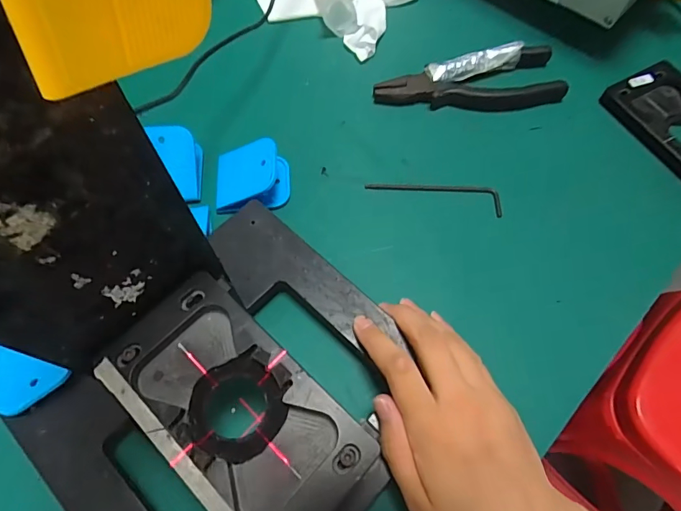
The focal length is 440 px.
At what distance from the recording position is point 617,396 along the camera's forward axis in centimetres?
55.5

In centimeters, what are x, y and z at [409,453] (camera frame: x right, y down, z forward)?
(3.6, 10.3, 22.8)

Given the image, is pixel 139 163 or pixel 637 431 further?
pixel 637 431

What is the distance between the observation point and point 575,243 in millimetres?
404

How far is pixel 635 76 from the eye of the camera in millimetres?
364

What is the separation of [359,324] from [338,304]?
2.2 cm

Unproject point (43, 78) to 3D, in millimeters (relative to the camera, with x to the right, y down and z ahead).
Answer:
(-79, -47, 116)

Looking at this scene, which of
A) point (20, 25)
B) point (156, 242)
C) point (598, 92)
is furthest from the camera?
point (598, 92)

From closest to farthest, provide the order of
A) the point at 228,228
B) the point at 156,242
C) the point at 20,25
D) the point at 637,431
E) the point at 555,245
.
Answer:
the point at 20,25 < the point at 156,242 < the point at 228,228 < the point at 555,245 < the point at 637,431

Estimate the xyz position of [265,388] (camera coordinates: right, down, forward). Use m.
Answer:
(-0.037, 0.066, 0.216)

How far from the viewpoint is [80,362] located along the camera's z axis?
0.679 ft

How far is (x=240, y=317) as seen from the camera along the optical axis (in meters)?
0.224

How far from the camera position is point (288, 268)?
0.954ft

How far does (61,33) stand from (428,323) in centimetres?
22.2

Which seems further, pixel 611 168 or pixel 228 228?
pixel 611 168

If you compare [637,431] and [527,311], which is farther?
[637,431]

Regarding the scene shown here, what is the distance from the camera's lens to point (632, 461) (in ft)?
1.814

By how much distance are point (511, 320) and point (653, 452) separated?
265mm

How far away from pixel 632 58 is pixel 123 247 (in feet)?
1.420

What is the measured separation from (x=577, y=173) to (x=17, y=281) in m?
0.416

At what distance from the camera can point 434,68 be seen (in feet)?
1.215

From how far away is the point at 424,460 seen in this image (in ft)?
0.729

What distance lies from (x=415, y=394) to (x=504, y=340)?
0.266 meters
